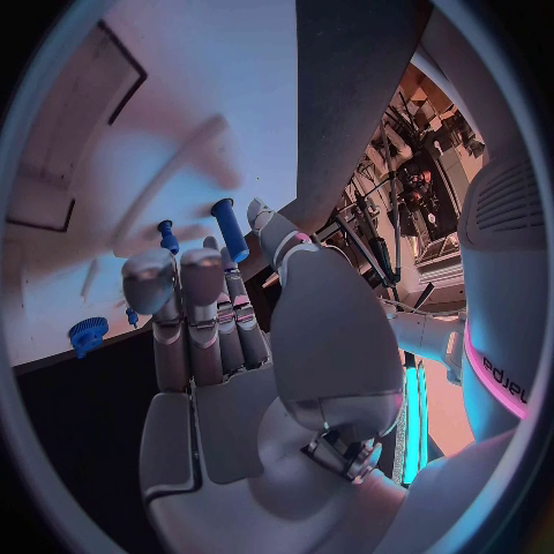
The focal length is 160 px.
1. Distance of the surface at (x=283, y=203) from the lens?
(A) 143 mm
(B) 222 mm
B
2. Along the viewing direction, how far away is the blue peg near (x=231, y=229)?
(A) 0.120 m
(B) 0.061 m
A
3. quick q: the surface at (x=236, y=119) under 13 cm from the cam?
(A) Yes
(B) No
A
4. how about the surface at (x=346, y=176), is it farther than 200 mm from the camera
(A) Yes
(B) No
A
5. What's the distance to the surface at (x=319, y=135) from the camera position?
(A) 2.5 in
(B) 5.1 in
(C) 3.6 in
B
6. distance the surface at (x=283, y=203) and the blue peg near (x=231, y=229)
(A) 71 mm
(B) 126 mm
B
